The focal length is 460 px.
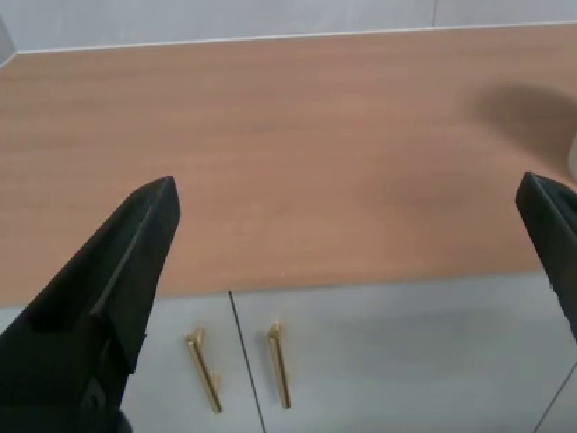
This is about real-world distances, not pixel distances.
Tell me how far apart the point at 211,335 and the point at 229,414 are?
0.191m

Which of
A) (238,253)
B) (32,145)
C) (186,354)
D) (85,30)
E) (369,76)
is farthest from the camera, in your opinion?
(85,30)

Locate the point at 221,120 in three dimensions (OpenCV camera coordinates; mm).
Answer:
(-89, -129, 622)

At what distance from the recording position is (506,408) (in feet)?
2.053

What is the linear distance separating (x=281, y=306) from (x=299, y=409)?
0.239 m

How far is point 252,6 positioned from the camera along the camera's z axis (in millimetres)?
840

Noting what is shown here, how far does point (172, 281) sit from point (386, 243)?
0.191 m

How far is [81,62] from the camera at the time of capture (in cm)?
84.0

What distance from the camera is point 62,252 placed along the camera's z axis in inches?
17.06

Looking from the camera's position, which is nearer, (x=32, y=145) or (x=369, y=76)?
(x=32, y=145)

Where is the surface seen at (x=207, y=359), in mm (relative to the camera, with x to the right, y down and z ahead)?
(-88, 159, 512)

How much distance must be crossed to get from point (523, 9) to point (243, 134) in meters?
0.647

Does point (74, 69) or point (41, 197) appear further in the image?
point (74, 69)

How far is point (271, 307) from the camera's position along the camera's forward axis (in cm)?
44.3

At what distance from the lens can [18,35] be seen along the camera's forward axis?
862 mm

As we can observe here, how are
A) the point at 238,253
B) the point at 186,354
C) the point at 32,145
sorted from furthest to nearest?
the point at 32,145 > the point at 186,354 > the point at 238,253

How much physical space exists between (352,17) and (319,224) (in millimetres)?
576

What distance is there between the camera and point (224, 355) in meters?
0.506

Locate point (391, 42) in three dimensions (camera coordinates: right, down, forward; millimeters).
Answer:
(196, -327, 840)

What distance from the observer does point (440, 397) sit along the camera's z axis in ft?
1.943

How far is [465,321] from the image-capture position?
470mm

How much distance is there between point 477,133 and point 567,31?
1.585 feet

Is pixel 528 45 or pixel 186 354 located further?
pixel 528 45
